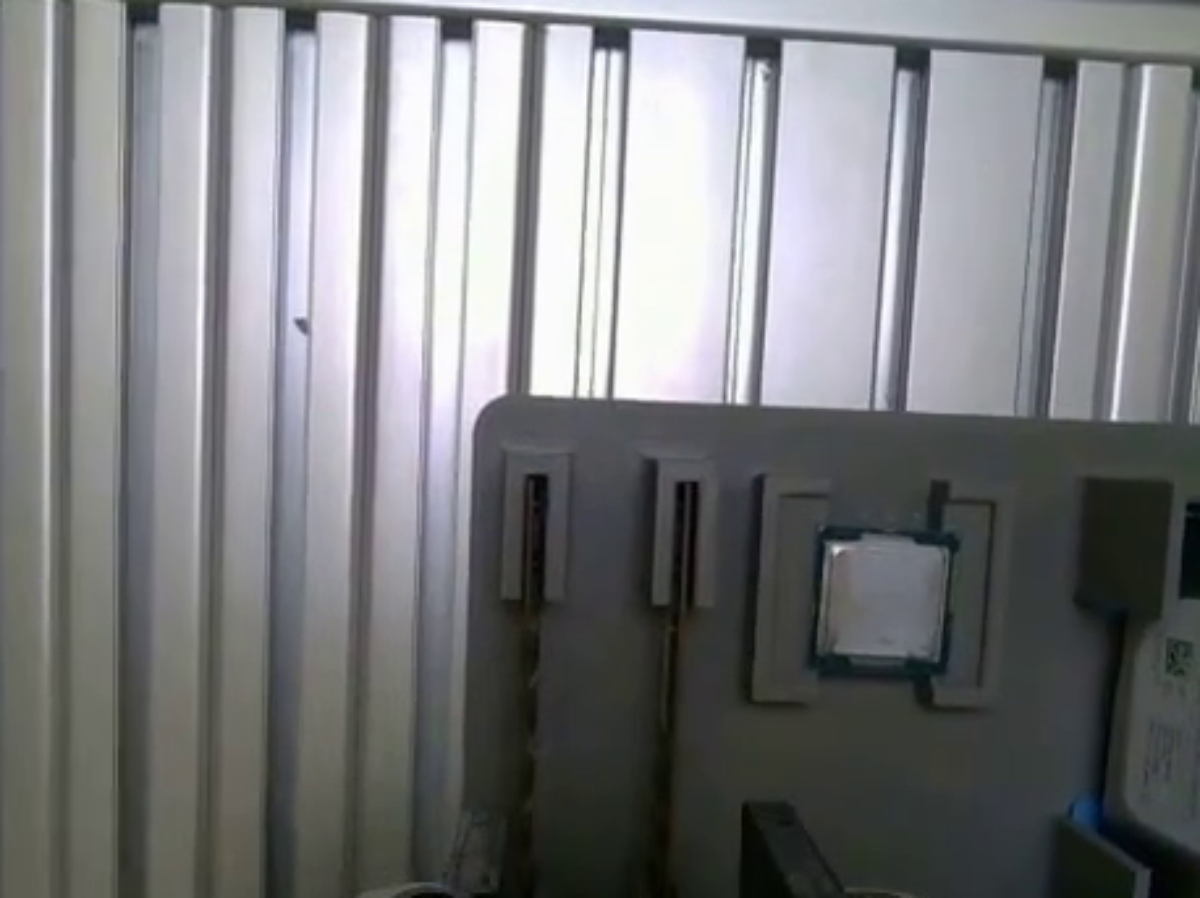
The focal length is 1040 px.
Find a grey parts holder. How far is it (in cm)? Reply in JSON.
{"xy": [677, 517], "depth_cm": 25.0}
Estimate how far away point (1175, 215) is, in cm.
27.3
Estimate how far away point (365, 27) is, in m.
0.262
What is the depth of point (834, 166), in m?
0.269
